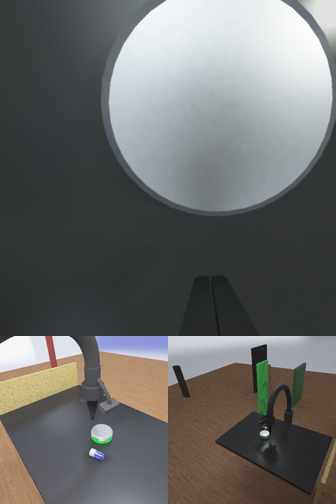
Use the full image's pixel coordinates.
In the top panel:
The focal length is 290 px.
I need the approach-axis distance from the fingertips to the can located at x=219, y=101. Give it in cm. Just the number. 1.4
